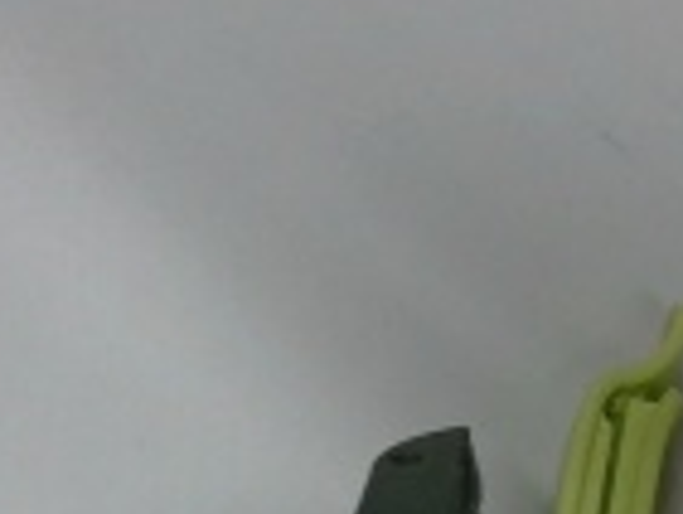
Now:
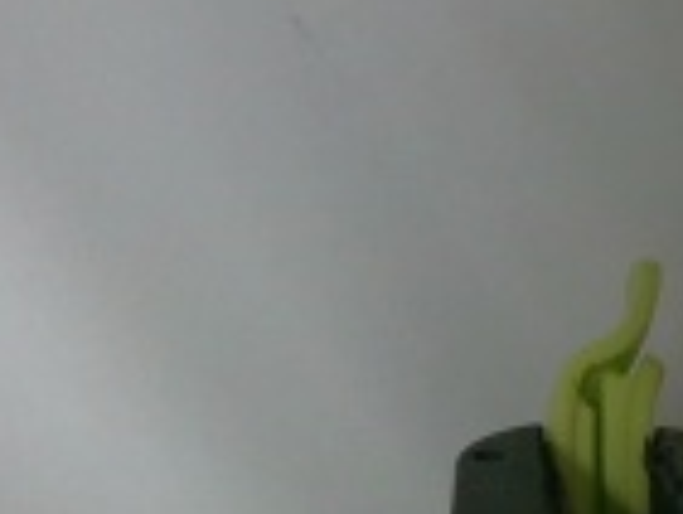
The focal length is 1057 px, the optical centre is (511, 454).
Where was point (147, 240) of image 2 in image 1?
[483, 371]
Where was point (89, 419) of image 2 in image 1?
out of view
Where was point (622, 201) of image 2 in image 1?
out of view
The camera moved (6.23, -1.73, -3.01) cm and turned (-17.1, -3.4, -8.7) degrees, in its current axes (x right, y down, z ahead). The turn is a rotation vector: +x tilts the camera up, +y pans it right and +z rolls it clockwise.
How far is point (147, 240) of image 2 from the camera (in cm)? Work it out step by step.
Same point in image 1: (483, 371)
Lens distortion: small
Corrected for the turn = (483, 371) rotated by (17.1, 3.4, 8.7) degrees = (585, 38)
Parallax in x = 585 - 147 = 438 px
Pixels from centre = 585 - 511 = 74 px
Depth = (focal length * move right - pixels from centre * move ahead) / parallax = (1057 * 6.23 - 74 * (-3.01)) / 438 = (6585.11 - (-222.74)) / 438 = 6807.85 / 438 = 15.5 cm
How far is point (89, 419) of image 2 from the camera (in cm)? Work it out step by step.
Same point in image 1: out of view, so can't triangulate
Estimated depth: about 15.3 cm
